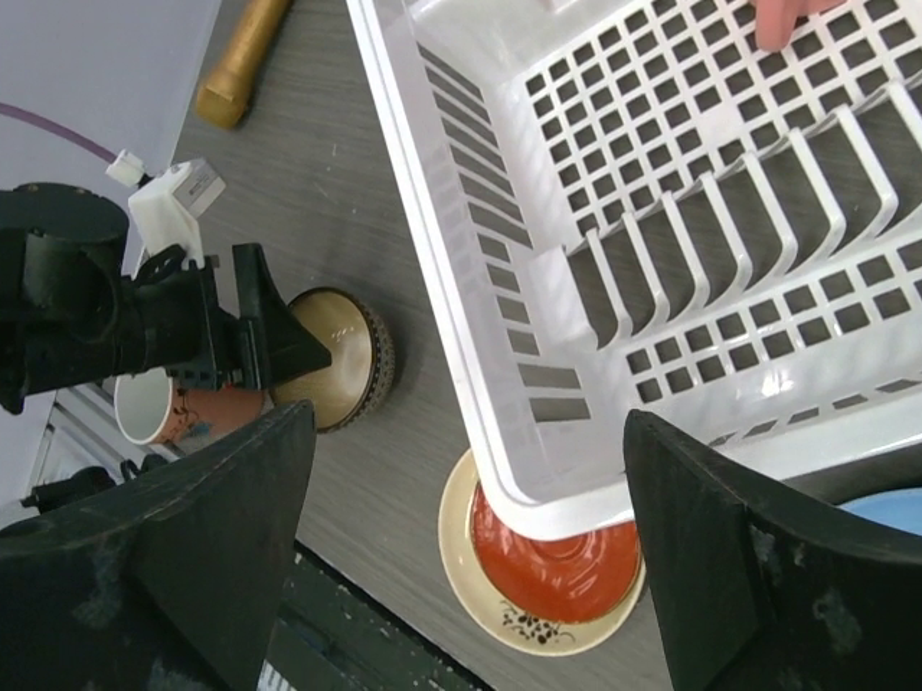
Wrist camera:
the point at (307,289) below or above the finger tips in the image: Above.
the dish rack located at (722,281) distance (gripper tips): 0.28 metres.
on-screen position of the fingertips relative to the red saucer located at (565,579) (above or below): Above.
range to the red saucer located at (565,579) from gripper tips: 0.29 metres.
